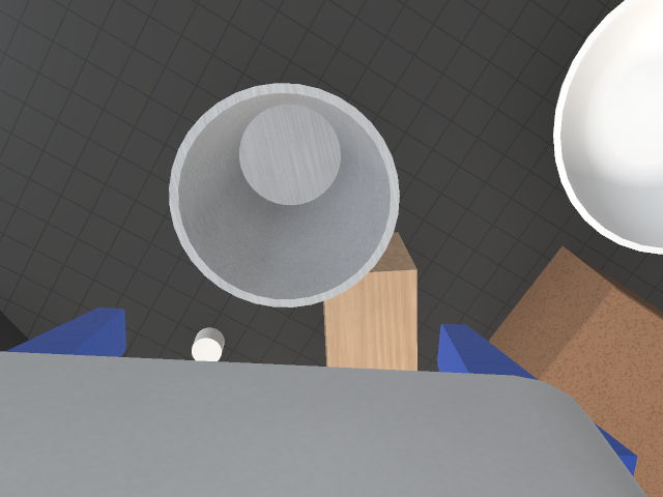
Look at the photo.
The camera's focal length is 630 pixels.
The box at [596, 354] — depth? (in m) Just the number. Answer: 0.27
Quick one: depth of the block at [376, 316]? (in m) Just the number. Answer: 0.27
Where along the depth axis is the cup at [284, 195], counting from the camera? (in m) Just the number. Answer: 0.30
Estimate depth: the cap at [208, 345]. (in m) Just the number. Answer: 0.31
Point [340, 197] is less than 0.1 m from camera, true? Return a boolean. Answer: false
